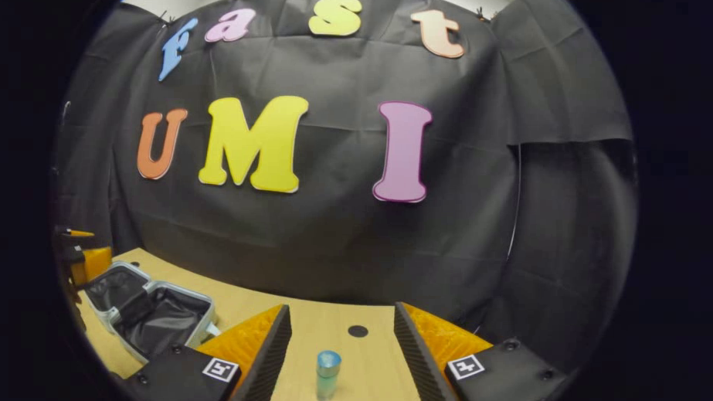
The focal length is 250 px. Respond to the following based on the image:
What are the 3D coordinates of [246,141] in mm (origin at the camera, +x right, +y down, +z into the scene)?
(-343, -217, 731)

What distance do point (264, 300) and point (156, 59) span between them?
4.257ft

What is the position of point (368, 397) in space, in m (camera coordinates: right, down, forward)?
(0.035, 0.435, 0.351)

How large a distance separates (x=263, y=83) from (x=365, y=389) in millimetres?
1004

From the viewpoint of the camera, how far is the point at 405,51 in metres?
0.74

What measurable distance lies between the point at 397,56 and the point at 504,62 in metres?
0.53

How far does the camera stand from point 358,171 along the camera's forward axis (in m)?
0.72

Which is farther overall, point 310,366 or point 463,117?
point 463,117

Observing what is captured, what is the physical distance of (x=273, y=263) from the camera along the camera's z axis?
0.76 meters

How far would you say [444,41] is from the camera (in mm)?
755

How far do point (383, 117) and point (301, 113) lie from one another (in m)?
0.25

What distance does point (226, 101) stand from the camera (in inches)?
28.71

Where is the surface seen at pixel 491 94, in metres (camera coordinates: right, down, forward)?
(0.525, -0.467, 0.800)

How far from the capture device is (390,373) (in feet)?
1.44

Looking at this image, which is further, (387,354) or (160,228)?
(160,228)

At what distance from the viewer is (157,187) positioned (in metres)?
0.76

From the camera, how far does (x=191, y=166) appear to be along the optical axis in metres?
0.75

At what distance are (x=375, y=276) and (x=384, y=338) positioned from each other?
23.1 centimetres

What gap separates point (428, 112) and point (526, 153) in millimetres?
432

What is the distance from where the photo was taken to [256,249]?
29.55 inches
